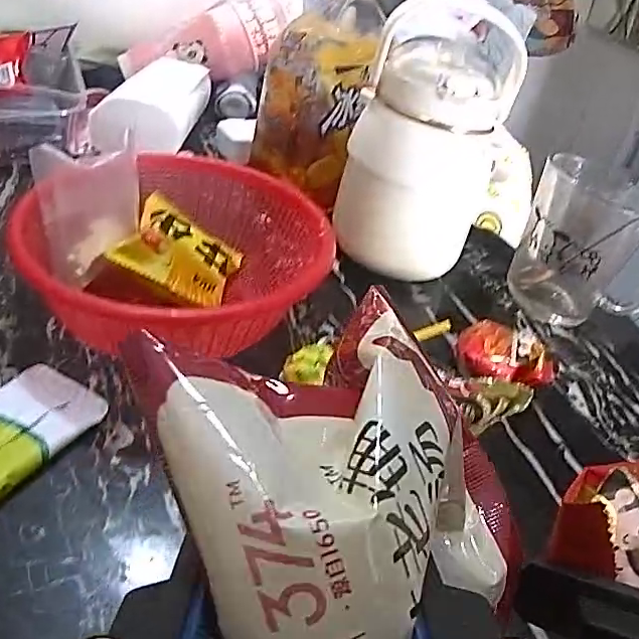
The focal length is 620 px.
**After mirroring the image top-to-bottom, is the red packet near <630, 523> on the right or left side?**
Right.

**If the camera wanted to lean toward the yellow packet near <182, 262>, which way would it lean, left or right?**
Left.

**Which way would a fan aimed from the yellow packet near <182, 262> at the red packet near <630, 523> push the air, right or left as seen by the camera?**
Right.

